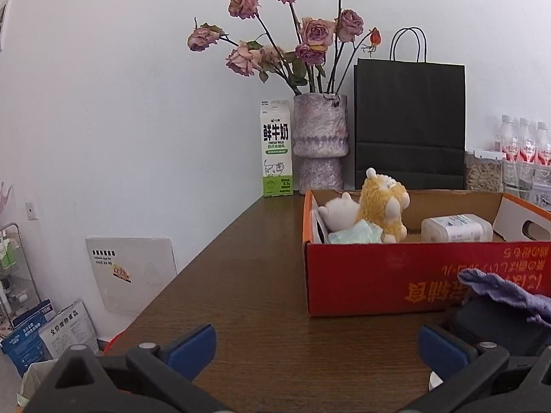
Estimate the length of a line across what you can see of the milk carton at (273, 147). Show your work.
Actual size: about 7.0 cm
Edge pixels: (261, 148), (291, 147)
Apparent size = sqrt((291 - 261)^2 + (148 - 147)^2) = 30 px
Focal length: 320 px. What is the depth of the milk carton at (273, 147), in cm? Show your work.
Depth = focal length * actual size / apparent size = 320 * 7.0 / 30 = 74.7 cm
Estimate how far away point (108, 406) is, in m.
0.05
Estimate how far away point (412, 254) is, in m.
0.26
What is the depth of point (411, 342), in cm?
24.7
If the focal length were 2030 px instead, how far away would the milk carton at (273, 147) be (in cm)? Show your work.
Depth = focal length * actual size / apparent size = 2030 * 7.0 / 30 = 473.7 cm
